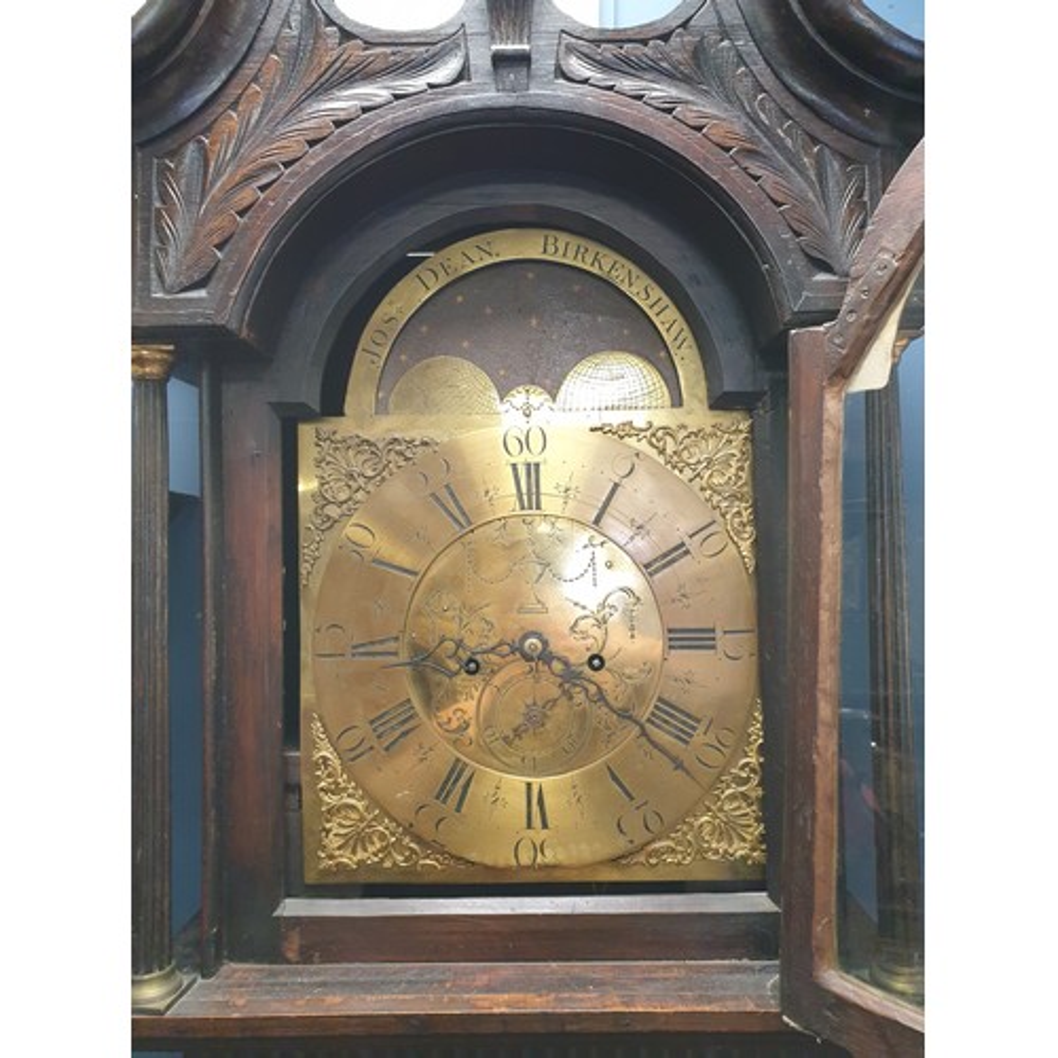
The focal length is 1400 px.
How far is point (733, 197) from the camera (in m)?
0.950
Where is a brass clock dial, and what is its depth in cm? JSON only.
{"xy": [536, 648], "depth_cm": 102.6}
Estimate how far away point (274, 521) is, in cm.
101.9
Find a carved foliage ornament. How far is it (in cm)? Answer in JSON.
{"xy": [737, 130], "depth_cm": 95.5}
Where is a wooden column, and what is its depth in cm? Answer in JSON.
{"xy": [151, 695], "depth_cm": 95.0}
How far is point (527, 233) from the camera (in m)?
1.061
